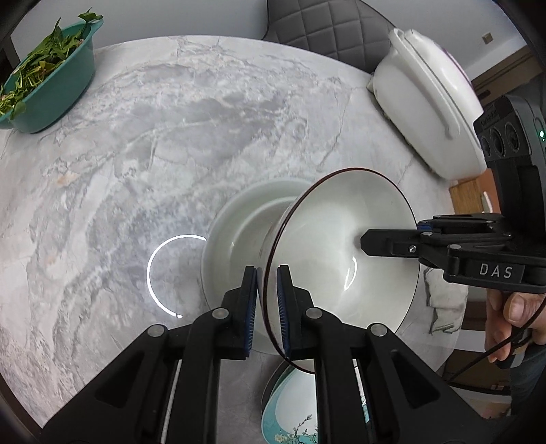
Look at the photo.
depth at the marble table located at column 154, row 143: 23 centimeters.
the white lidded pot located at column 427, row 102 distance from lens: 26 centimeters.
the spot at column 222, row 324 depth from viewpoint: 7 centimeters.
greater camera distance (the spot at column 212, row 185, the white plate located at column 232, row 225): The spot at column 212, row 185.
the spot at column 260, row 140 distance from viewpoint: 28 centimeters.
